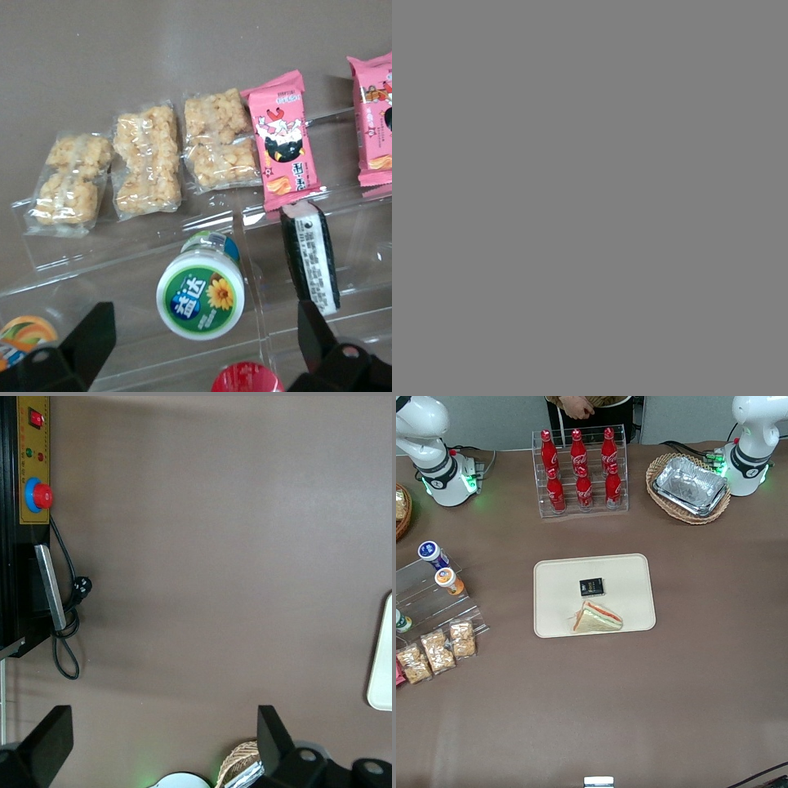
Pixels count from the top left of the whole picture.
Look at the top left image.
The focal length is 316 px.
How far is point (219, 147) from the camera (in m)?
0.306
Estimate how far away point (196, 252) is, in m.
0.202
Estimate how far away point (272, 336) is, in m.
0.364
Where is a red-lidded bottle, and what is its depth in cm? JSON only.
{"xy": [246, 379], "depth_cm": 20.4}
